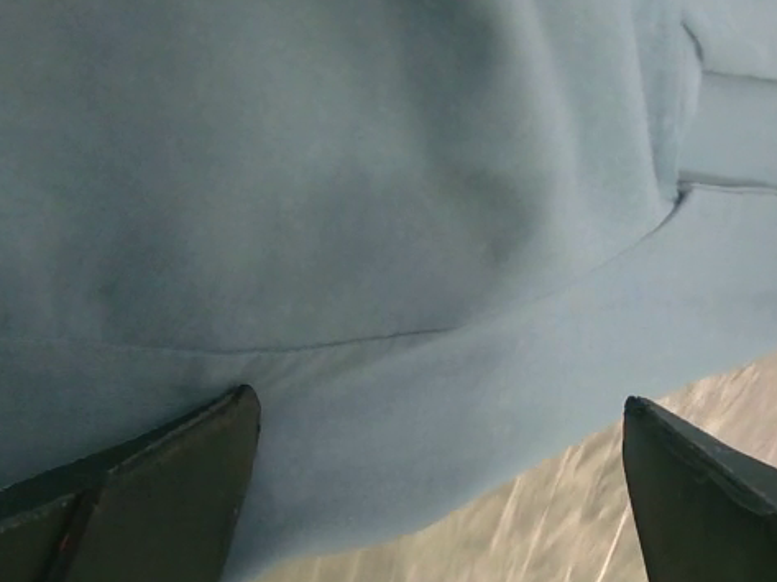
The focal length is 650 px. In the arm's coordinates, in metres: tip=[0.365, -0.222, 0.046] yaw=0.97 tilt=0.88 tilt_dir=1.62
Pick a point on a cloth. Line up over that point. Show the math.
Cloth: at (442, 188)
Spot straight below the gripper: (362, 367)
Error right in the picture ~ 0.027 m
Error up in the picture ~ 0.044 m
Picture right, in the arm's axes = (cos(yaw), sin(yaw)) = (cos(0.97), sin(0.97)) = (0.565, 0.825)
Picture up, in the arm's axes = (-sin(yaw), cos(yaw)) = (-0.825, 0.565)
Move = error right * picture right + error up * picture up = 0.027 * (0.565, 0.825) + 0.044 * (-0.825, 0.565) = (-0.021, 0.047) m
Target = tip + move = (0.365, -0.222) + (-0.021, 0.047) = (0.344, -0.175) m
Distance to move = sqrt((-0.021)**2 + 0.047**2) = 0.051 m
Already lined up (within 0.02 m)? 0.051 >= 0.02, so no
